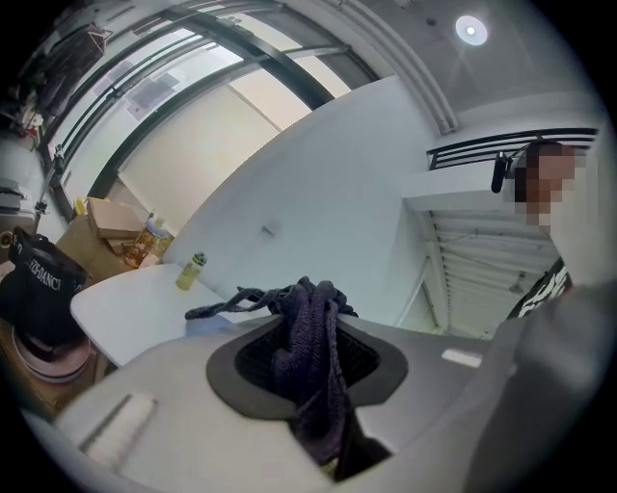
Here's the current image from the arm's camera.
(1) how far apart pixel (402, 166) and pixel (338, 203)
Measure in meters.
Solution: 1.103 m
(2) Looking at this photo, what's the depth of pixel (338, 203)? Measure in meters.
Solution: 1.018 m
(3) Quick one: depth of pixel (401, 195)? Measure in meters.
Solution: 1.353 m
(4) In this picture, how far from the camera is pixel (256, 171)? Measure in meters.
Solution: 0.762 m
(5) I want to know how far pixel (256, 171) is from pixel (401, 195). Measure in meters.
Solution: 1.449 m
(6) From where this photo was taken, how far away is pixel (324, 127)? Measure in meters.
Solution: 0.915 m
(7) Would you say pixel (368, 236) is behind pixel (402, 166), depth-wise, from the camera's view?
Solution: no
